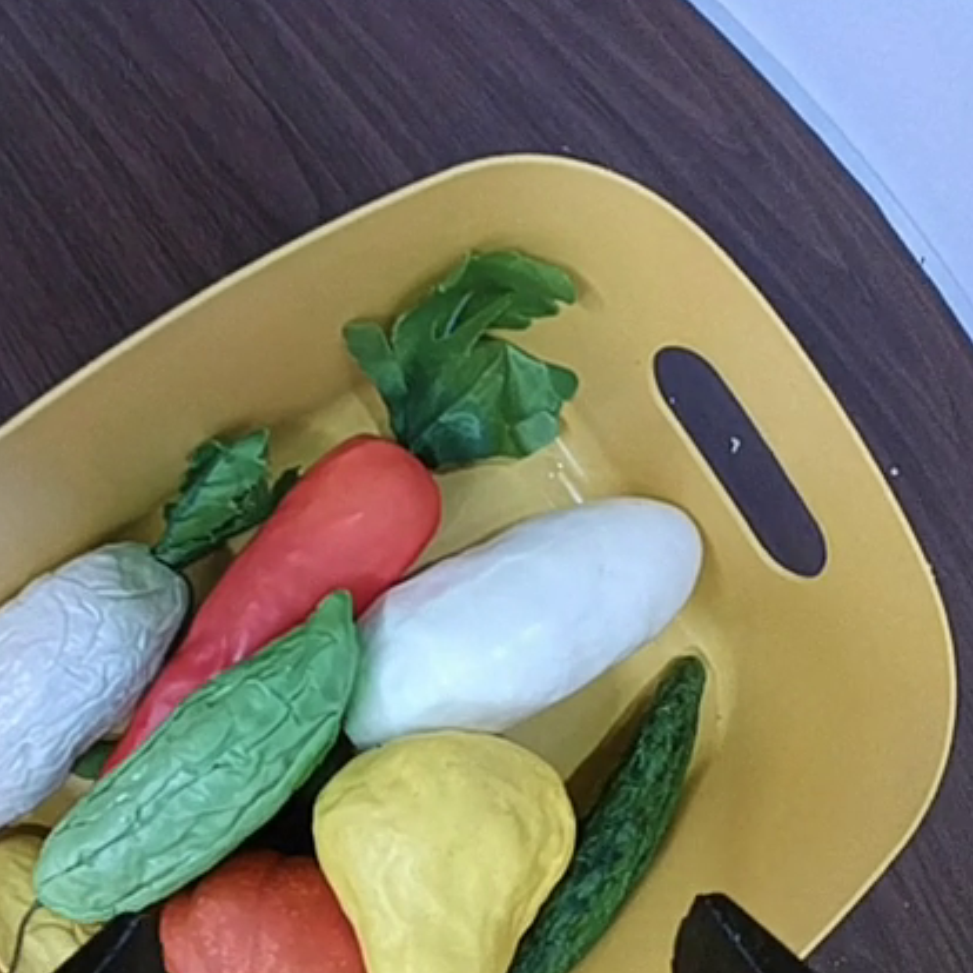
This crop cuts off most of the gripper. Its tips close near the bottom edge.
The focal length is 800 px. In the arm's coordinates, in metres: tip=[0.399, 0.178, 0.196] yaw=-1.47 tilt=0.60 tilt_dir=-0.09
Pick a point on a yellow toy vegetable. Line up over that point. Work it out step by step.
Yellow toy vegetable: pixel (445, 833)
Going straight down, the gripper lands at: (369, 812)
Gap right in the image ≈ 0.018 m
Gap up in the image ≈ -0.005 m
Image right, in the arm's axes = (cos(yaw), sin(yaw)) = (cos(-1.47), sin(-1.47)) = (0.101, -0.995)
Image up, in the arm's axes = (-sin(yaw), cos(yaw)) = (0.995, 0.101)
Move = gap right × image right + gap up × image up = 0.018 × (0.101, -0.995) + (-0.005) × (0.995, 0.101) = (-0.003, -0.018) m
Goal = tip + move = (0.399, 0.178) + (-0.003, -0.018) = (0.396, 0.160) m
Length of the move = √((-0.003)² + (-0.018)²) = 0.018 m
Lined up before the move (within 0.02 m)? 0.018 < 0.02, so yes
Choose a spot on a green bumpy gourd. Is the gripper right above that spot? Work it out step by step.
Green bumpy gourd: pixel (257, 729)
Going straight down, the gripper lands at: (369, 812)
Gap right in the image ≈ -0.028 m
Gap up in the image ≈ 0.021 m
Image right, in the arm's axes = (cos(yaw), sin(yaw)) = (cos(-1.47), sin(-1.47)) = (0.101, -0.995)
Image up, in the arm's axes = (-sin(yaw), cos(yaw)) = (0.995, 0.101)
Move = gap right × image right + gap up × image up = -0.028 × (0.101, -0.995) + 0.021 × (0.995, 0.101) = (0.018, 0.030) m
Goal = tip + move = (0.399, 0.178) + (0.018, 0.030) = (0.417, 0.208) m
Length of the move = √(0.018² + 0.030²) = 0.035 m
Lined up (within 0.02 m)? 0.035 ≥ 0.02, so no
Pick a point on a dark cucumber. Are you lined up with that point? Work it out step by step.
Dark cucumber: pixel (621, 835)
Going straight down, the gripper lands at: (369, 812)
Gap right in the image ≈ 0.080 m
Gap up in the image ≈ -0.018 m
Image right, in the arm's axes = (cos(yaw), sin(yaw)) = (cos(-1.47), sin(-1.47)) = (0.101, -0.995)
Image up, in the arm's axes = (-sin(yaw), cos(yaw)) = (0.995, 0.101)
Move = gap right × image right + gap up × image up = 0.080 × (0.101, -0.995) + (-0.018) × (0.995, 0.101) = (-0.010, -0.081) m
Goal = tip + move = (0.399, 0.178) + (-0.010, -0.081) = (0.389, 0.097) m
Length of the move = √((-0.010)² + (-0.081)²) = 0.082 m
Lined up (within 0.02 m)? 0.082 ≥ 0.02, so no
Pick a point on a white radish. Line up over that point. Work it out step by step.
White radish: pixel (497, 633)
Going straight down, the gripper lands at: (369, 812)
Gap right in the image ≈ 0.038 m
Gap up in the image ≈ 0.045 m
Image right, in the arm's axes = (cos(yaw), sin(yaw)) = (cos(-1.47), sin(-1.47)) = (0.101, -0.995)
Image up, in the arm's axes = (-sin(yaw), cos(yaw)) = (0.995, 0.101)
Move = gap right × image right + gap up × image up = 0.038 × (0.101, -0.995) + 0.045 × (0.995, 0.101) = (0.049, -0.033) m
Goal = tip + move = (0.399, 0.178) + (0.049, -0.033) = (0.448, 0.145) m
Length of the move = √(0.049² + (-0.033)²) = 0.059 m
Lined up before the move (within 0.02 m)? 0.059 ≥ 0.02, so no
